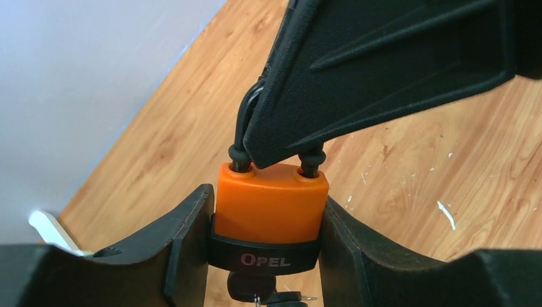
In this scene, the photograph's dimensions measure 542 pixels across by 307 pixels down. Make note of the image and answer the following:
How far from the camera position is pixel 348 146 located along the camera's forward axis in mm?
418

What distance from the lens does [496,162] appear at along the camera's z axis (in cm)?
33.4

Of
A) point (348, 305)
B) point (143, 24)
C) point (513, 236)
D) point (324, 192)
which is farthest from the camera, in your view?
point (143, 24)

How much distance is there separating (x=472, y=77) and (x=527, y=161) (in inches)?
12.41

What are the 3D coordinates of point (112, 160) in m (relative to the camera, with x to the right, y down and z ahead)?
(-0.321, 0.015, 0.628)

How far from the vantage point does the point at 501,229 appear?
12.02 inches

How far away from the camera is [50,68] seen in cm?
53.1

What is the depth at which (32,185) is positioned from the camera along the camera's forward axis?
0.579 meters

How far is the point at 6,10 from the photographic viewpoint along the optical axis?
46.6 centimetres

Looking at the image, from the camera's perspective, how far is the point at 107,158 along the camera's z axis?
2.098 ft

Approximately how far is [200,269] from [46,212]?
26.88 inches

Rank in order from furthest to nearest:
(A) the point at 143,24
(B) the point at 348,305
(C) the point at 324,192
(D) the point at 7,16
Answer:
(A) the point at 143,24 → (D) the point at 7,16 → (C) the point at 324,192 → (B) the point at 348,305

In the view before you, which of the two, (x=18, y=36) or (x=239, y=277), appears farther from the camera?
(x=18, y=36)

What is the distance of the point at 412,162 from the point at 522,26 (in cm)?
31.4

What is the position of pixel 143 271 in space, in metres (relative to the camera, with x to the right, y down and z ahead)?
(-0.021, 0.020, 0.052)

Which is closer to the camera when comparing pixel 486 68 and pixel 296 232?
pixel 486 68

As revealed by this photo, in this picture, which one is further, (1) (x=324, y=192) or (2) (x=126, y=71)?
(2) (x=126, y=71)

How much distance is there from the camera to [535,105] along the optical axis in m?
0.342

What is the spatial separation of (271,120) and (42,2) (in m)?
0.581

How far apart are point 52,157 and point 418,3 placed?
0.676 meters

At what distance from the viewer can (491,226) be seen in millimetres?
310

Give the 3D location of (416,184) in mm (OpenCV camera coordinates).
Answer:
(169, 36, 359)

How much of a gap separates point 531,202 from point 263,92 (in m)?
0.341
